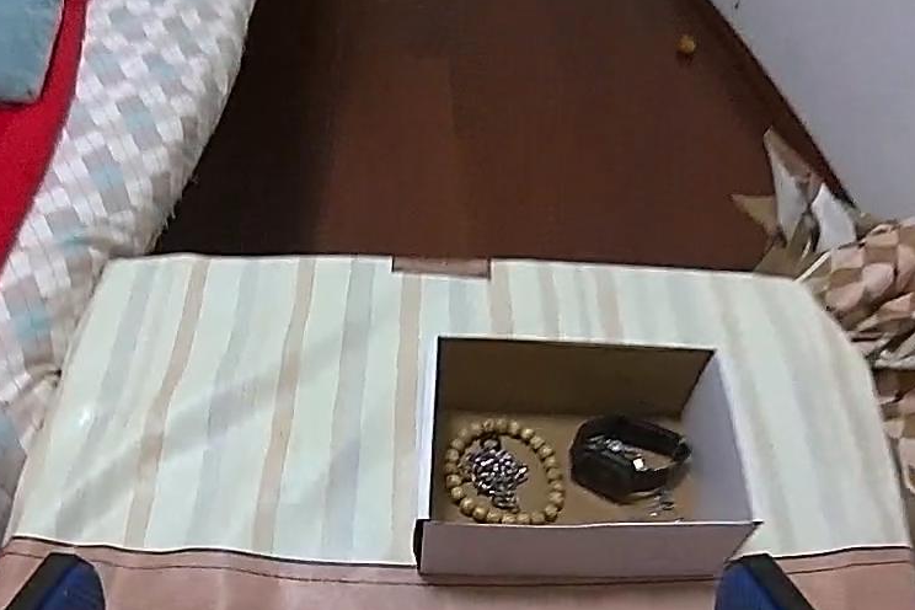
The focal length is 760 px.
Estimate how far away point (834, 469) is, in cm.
45.7
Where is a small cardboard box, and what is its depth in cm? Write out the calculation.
Position in the image: (552, 389)
Edge pixels: (584, 584), (592, 344)
Apparent size = √((592 - 584)² + (584 - 344)²) = 240 px
True size ≈ 14.1 cm
Distance from the camera = focal length · true size / apparent size = 760 · 14.1 / 240 = 44.6 cm
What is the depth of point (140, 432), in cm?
47.0
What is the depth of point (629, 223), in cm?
130.4
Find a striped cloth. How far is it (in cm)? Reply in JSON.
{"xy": [237, 406], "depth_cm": 48.6}
